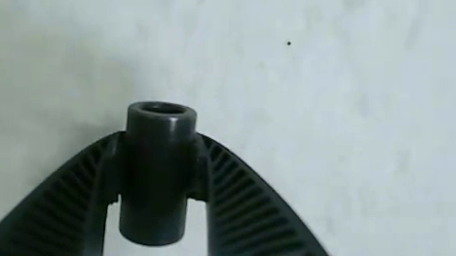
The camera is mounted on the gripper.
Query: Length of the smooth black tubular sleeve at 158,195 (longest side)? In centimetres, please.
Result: 4.0 centimetres
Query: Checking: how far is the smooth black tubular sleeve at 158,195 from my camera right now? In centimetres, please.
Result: 12.0 centimetres
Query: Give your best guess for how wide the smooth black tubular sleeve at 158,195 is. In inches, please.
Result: 0.7 inches
